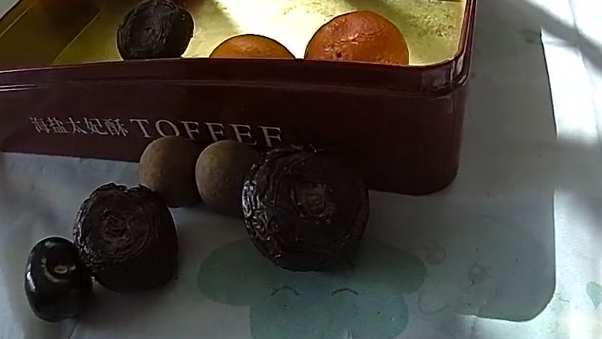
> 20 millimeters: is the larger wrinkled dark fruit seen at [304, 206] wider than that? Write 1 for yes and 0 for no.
1
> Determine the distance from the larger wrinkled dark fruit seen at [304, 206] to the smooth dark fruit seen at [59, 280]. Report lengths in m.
0.081 meters
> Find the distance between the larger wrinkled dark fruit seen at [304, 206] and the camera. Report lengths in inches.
5.3 inches
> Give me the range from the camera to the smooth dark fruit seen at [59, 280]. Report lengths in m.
0.135 meters
